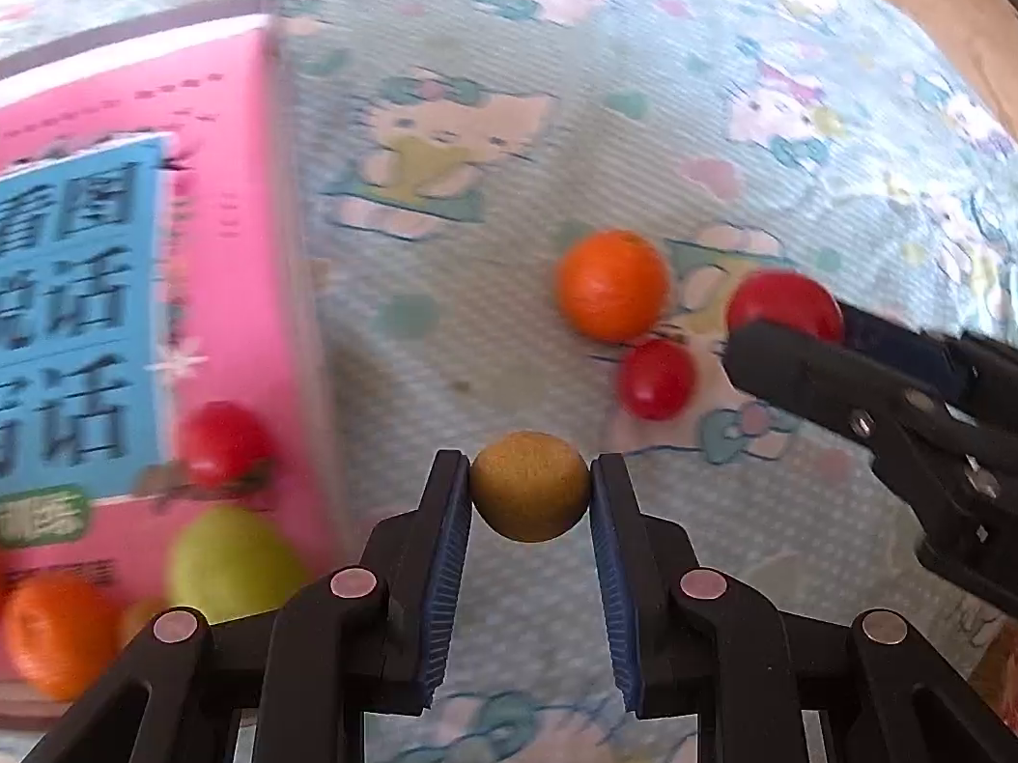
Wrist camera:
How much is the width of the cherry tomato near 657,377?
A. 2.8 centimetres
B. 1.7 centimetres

A

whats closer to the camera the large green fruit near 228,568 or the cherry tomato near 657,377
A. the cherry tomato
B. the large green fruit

B

